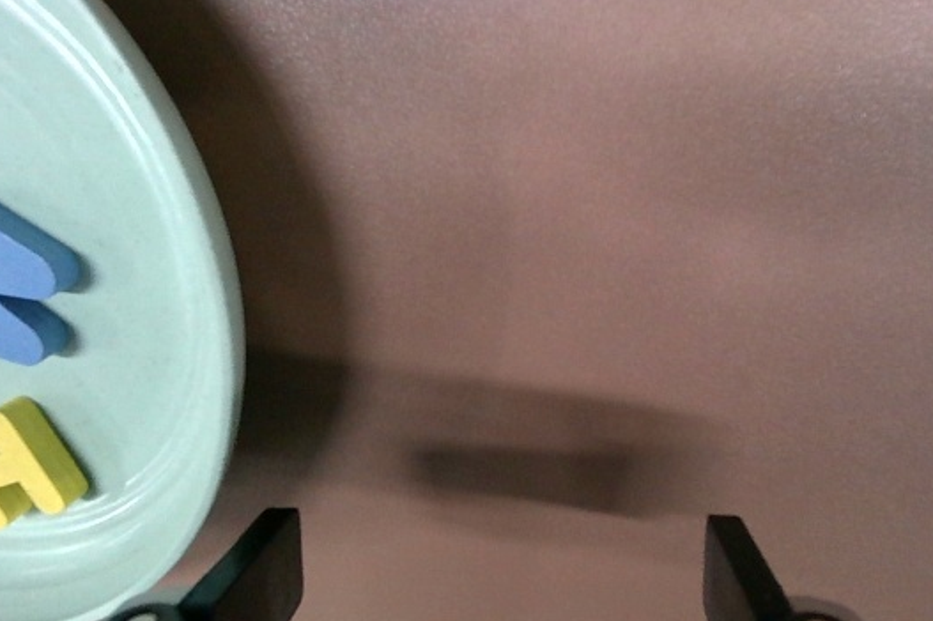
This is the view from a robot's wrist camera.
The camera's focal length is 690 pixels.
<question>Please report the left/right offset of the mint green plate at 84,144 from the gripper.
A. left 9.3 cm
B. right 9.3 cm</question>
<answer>A.</answer>
